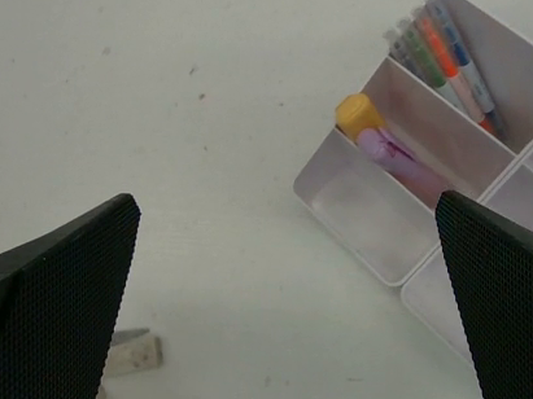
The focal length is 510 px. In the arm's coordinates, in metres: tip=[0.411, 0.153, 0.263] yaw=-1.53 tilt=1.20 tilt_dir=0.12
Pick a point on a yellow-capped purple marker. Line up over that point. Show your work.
Yellow-capped purple marker: pixel (385, 143)
Where the gripper would land: (353, 258)
Error right in the picture ≈ 0.028 m
Error up in the picture ≈ 0.057 m
Picture right, in the arm's axes = (cos(yaw), sin(yaw)) = (cos(-1.53), sin(-1.53)) = (0.041, -0.999)
Picture up, in the arm's axes = (-sin(yaw), cos(yaw)) = (0.999, 0.041)
Move = error right × picture right + error up × picture up = 0.028 × (0.041, -0.999) + 0.057 × (0.999, 0.041) = (0.058, -0.026) m
Goal = tip + move = (0.411, 0.153) + (0.058, -0.026) = (0.469, 0.127) m
Length of the move = √(0.058² + (-0.026)²) = 0.064 m
Lined up before the move (within 0.02 m)? 0.064 ≥ 0.02, so no
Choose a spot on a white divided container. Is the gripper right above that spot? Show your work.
White divided container: pixel (366, 214)
Where the gripper would land: (353, 258)
Error right in the picture ≈ 0.011 m
Error up in the picture ≈ 0.033 m
Picture right, in the arm's axes = (cos(yaw), sin(yaw)) = (cos(-1.53), sin(-1.53)) = (0.041, -0.999)
Picture up, in the arm's axes = (-sin(yaw), cos(yaw)) = (0.999, 0.041)
Move = error right × picture right + error up × picture up = 0.011 × (0.041, -0.999) + 0.033 × (0.999, 0.041) = (0.033, -0.010) m
Goal = tip + move = (0.411, 0.153) + (0.033, -0.010) = (0.444, 0.143) m
Length of the move = √(0.033² + (-0.010)²) = 0.034 m
Lined up (within 0.02 m)? 0.034 ≥ 0.02, so no
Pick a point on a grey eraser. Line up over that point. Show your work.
Grey eraser: pixel (132, 353)
Where the gripper would land: (353, 258)
Error right in the picture ≈ -0.166 m
Error up in the picture ≈ -0.069 m
Picture right, in the arm's axes = (cos(yaw), sin(yaw)) = (cos(-1.53), sin(-1.53)) = (0.041, -0.999)
Picture up, in the arm's axes = (-sin(yaw), cos(yaw)) = (0.999, 0.041)
Move = error right × picture right + error up × picture up = -0.166 × (0.041, -0.999) + (-0.069) × (0.999, 0.041) = (-0.076, 0.163) m
Goal = tip + move = (0.411, 0.153) + (-0.076, 0.163) = (0.335, 0.316) m
Length of the move = √((-0.076)² + 0.163²) = 0.180 m
Lined up before the move (within 0.02 m)? 0.180 ≥ 0.02, so no
